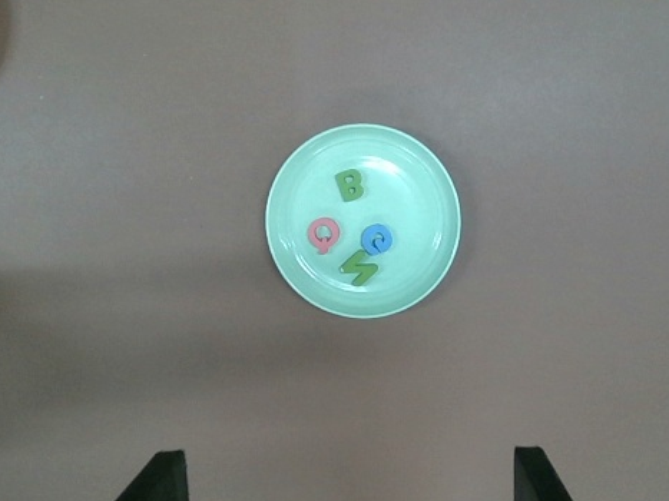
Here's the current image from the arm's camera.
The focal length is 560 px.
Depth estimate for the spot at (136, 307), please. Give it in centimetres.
~63.2 cm.
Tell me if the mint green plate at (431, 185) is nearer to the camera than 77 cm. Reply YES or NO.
YES.
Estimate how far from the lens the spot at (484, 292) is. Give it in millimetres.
~585 mm.
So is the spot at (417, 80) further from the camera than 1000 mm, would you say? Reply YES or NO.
NO.
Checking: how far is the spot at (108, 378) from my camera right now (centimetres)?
~64.8 cm.
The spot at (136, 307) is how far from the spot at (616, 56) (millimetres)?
~573 mm.
